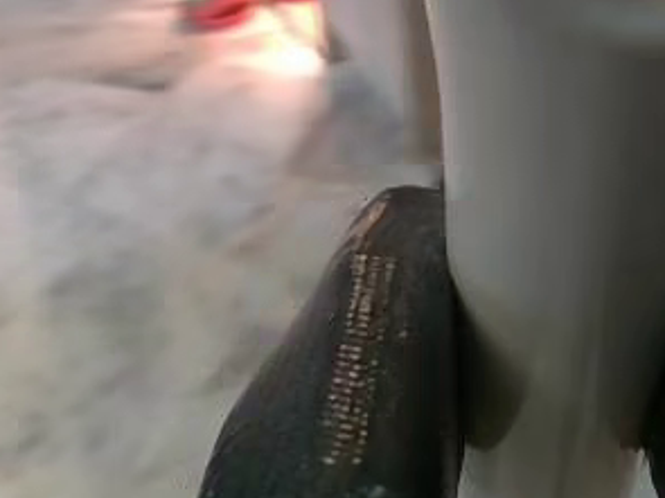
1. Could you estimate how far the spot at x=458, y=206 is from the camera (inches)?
2.8 in.
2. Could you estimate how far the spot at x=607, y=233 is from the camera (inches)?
2.5 in.
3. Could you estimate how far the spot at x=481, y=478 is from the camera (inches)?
3.6 in.
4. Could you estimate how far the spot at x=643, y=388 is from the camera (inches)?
3.1 in.
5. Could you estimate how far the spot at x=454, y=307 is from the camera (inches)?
3.0 in.
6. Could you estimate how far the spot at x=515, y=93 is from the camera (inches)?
2.4 in.
